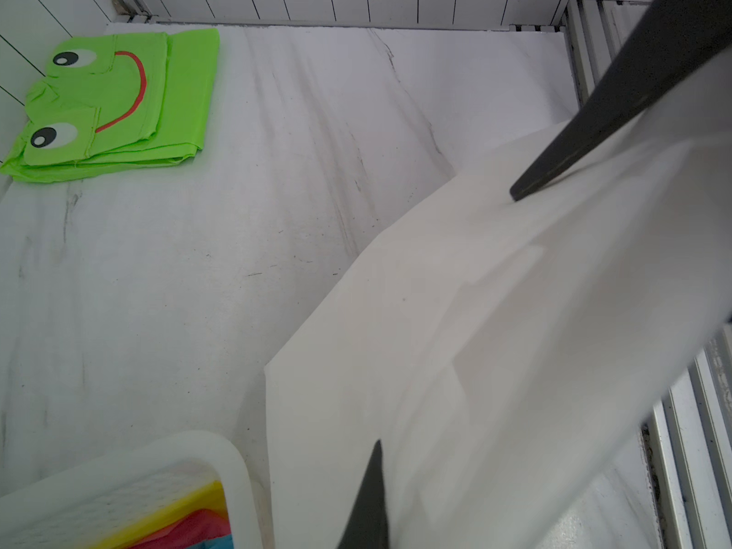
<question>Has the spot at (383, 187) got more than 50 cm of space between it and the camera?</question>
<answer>Nope</answer>
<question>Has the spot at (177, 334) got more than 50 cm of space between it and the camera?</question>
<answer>Nope</answer>
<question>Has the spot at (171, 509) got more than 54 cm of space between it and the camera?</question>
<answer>Nope</answer>
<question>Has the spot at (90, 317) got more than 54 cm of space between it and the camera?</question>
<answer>Nope</answer>
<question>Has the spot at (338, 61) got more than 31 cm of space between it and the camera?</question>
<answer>Yep</answer>
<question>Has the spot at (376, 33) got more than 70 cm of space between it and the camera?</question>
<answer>Nope</answer>
